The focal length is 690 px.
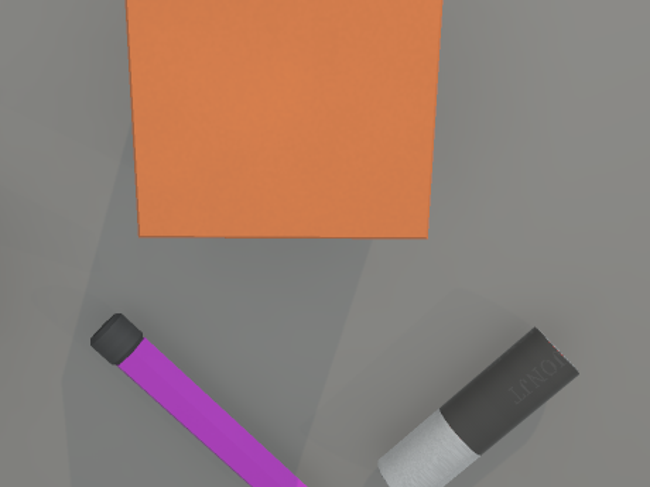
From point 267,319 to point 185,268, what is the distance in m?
0.023

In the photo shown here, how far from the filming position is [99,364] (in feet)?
0.536

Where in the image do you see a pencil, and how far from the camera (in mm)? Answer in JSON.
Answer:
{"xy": [212, 427], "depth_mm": 158}

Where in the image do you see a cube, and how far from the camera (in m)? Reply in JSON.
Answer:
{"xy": [283, 83], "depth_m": 0.105}

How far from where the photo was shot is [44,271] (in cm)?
15.7

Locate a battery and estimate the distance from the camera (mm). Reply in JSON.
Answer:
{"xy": [476, 418], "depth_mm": 157}

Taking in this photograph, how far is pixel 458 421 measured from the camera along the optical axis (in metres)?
0.158

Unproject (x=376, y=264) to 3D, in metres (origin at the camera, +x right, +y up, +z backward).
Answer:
(0.012, -0.005, -0.161)

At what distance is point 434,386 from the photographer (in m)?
0.169

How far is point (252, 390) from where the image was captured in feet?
0.547

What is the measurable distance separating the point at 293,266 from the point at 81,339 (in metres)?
0.054

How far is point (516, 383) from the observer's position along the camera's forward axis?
0.509ft

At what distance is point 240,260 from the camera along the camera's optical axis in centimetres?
15.9

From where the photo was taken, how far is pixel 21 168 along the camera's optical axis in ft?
0.497

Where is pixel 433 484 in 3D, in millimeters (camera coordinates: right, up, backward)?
(25, -56, -159)
